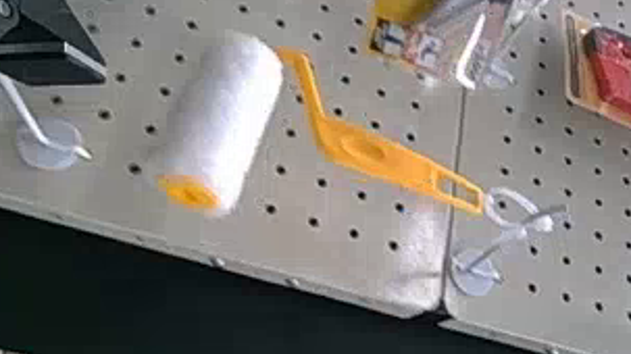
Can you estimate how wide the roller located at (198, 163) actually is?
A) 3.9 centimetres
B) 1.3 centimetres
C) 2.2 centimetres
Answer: A) 3.9 centimetres
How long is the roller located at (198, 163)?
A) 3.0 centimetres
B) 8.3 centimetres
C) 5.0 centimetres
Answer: B) 8.3 centimetres
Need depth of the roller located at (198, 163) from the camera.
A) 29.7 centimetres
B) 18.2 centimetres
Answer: B) 18.2 centimetres
